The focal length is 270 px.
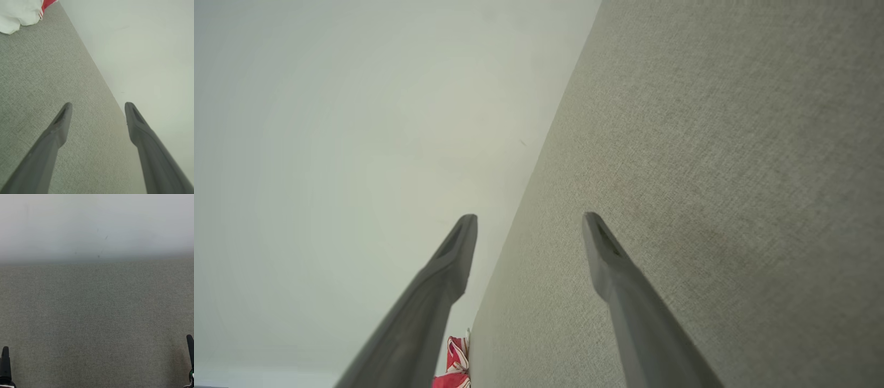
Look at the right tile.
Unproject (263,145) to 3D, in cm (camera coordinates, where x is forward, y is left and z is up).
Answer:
(53.1, 58.9, 14.8)

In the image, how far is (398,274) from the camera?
785 millimetres

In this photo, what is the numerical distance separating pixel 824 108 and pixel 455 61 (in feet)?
1.771

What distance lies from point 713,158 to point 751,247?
4.9 centimetres

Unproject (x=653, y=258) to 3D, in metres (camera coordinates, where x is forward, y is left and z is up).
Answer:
(0.162, -0.070, -0.028)

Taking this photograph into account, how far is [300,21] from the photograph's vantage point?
0.421 metres

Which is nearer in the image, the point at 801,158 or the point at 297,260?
the point at 801,158

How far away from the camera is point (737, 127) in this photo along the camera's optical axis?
0.420 ft

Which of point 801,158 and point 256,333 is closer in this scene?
point 801,158

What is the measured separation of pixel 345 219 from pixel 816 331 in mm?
825

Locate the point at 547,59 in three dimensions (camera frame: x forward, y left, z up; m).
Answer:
(0.506, -0.014, 0.301)

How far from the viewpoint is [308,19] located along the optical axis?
421 mm

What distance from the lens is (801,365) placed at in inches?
3.65

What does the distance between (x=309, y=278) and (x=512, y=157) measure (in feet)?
2.324

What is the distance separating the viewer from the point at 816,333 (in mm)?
91

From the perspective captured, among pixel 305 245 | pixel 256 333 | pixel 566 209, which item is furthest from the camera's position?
pixel 256 333

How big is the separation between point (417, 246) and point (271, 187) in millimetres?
352

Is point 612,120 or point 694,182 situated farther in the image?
point 612,120

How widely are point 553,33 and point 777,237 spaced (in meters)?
0.515

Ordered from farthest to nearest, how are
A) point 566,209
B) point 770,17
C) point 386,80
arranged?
point 386,80
point 566,209
point 770,17

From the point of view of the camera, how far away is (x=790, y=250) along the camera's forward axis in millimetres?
102

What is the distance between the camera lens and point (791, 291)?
0.100 meters

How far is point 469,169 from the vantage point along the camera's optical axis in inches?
24.38
